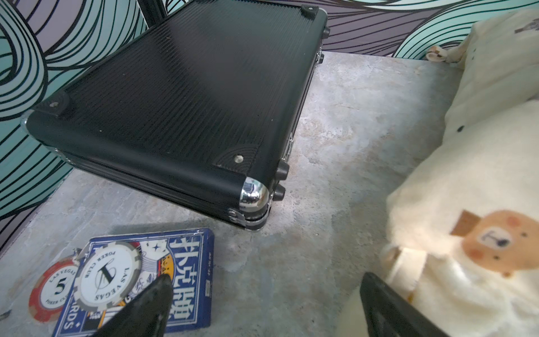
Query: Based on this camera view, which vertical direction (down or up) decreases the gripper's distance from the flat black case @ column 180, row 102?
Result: up
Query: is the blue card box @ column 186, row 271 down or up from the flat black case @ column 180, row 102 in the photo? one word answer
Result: down
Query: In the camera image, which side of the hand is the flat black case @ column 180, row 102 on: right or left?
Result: left
